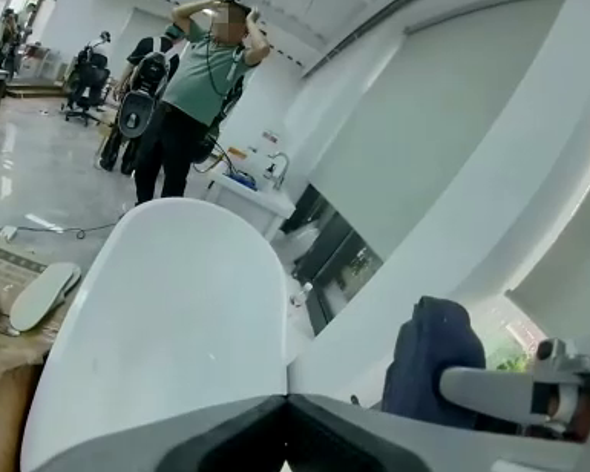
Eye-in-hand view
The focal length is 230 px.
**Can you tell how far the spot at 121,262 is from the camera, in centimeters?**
68.0 centimeters

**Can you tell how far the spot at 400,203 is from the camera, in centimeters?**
89.2 centimeters

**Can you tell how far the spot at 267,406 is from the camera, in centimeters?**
7.9 centimeters

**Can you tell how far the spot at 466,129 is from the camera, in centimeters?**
76.0 centimeters

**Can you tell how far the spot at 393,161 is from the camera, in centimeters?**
106.5 centimeters

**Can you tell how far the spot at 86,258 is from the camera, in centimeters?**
120.6 centimeters

